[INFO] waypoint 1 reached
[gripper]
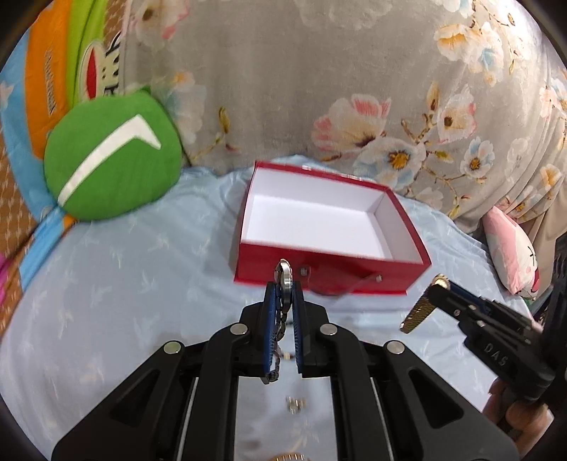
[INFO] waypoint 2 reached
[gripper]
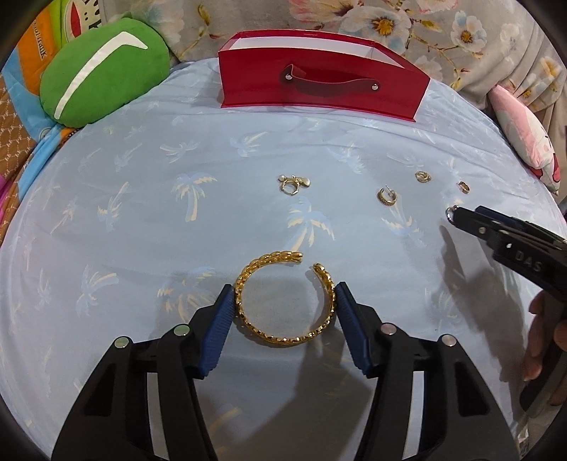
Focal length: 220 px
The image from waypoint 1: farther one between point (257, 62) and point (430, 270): Point (430, 270).
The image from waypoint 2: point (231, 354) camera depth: 105 mm.
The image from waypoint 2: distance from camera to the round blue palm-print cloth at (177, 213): 160 mm.
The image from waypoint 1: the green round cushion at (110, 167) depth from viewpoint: 328 mm.
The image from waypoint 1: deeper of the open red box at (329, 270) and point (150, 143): Point (150, 143).
